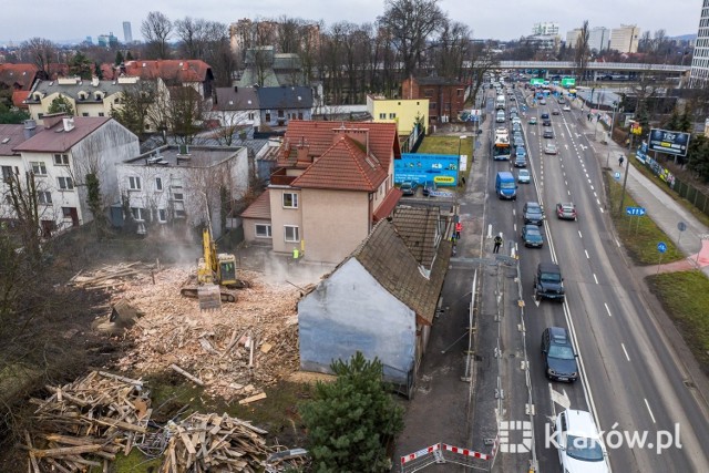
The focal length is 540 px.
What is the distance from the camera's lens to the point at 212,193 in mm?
39156

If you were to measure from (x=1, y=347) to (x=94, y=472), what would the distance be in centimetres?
531

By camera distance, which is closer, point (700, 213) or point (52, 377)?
point (52, 377)

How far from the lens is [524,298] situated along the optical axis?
30203mm

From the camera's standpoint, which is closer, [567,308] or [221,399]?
[221,399]

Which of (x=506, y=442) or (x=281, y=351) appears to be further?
(x=281, y=351)

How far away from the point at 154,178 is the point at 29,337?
2215 cm

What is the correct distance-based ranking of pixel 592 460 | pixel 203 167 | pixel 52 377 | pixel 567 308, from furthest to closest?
1. pixel 203 167
2. pixel 567 308
3. pixel 52 377
4. pixel 592 460

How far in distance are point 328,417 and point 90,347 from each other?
1456 centimetres

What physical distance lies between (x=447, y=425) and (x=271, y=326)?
9714 millimetres

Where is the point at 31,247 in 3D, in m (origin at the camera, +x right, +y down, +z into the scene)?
(-15.81, 0.54, 26.67)

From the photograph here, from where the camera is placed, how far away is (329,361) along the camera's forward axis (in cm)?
2256

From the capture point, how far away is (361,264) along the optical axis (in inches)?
816

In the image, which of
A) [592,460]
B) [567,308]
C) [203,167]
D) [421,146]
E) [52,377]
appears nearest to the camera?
[592,460]

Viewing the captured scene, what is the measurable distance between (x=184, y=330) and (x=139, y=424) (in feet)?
20.5

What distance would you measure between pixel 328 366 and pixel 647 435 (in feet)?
39.9

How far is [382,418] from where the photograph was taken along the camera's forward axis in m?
15.8

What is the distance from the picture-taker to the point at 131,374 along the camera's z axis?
22.9 metres

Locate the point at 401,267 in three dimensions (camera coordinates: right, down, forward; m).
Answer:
(2.04, 1.34, 23.58)

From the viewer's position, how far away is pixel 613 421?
20391 mm

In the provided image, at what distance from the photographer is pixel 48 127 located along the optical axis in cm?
4291

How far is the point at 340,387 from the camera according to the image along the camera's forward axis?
1555 cm

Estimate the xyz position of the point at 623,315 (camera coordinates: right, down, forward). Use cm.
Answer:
(1398, 409, 2834)
